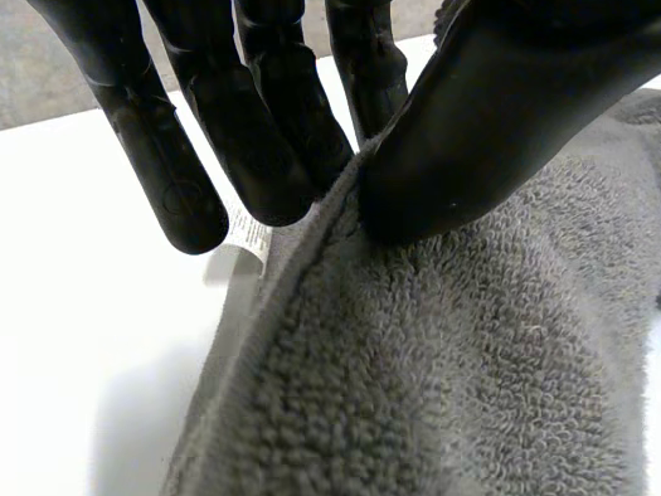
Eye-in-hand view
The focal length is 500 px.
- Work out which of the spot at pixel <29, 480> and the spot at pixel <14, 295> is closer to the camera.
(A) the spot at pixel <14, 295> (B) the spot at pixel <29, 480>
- B
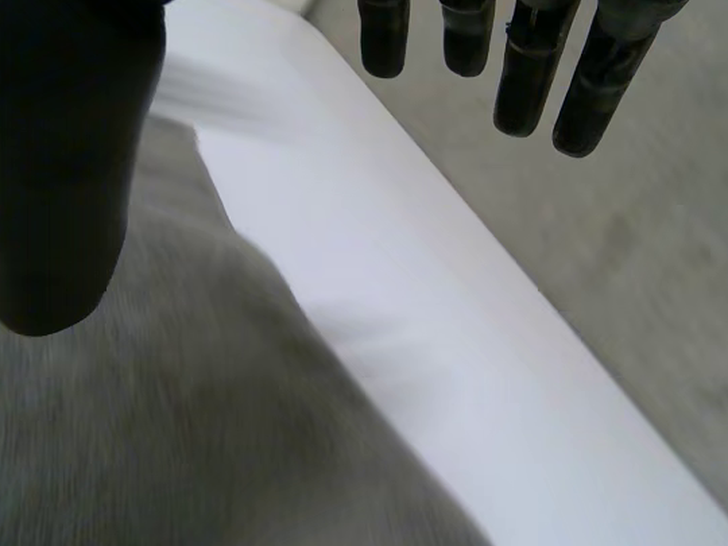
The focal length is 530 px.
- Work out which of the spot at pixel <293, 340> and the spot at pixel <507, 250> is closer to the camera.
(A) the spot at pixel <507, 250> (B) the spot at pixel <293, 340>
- B
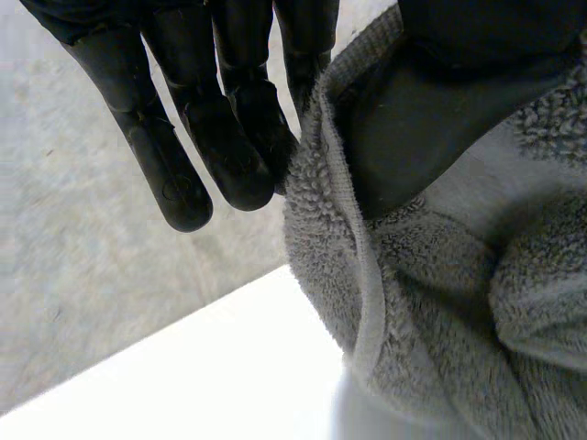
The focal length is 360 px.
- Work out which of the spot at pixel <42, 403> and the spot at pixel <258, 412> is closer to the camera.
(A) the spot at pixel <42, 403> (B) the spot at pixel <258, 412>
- B
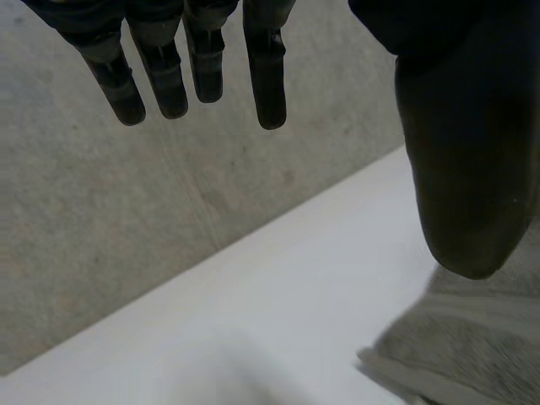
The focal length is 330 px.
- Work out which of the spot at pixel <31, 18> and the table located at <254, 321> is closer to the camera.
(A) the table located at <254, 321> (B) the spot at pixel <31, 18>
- A
